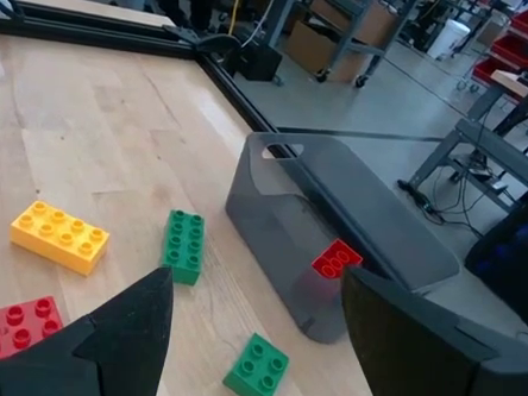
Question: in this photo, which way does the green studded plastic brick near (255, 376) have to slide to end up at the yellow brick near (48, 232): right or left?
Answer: left

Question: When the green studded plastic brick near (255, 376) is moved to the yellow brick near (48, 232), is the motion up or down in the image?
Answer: up

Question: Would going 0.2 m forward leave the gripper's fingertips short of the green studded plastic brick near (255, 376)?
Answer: No

